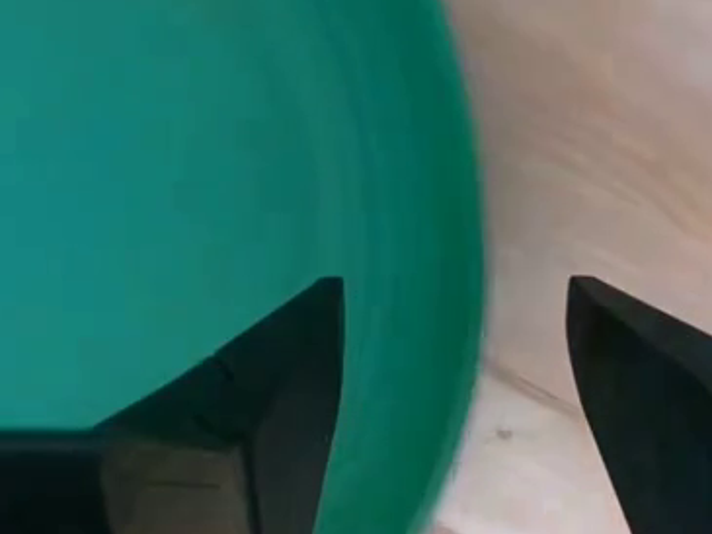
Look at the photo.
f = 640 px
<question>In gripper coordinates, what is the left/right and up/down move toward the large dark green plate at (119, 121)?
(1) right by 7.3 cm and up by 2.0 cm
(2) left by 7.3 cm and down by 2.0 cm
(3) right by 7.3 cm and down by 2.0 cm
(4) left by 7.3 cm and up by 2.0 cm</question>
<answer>(4) left by 7.3 cm and up by 2.0 cm</answer>
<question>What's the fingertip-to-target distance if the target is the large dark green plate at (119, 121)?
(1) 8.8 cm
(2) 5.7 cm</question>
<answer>(1) 8.8 cm</answer>
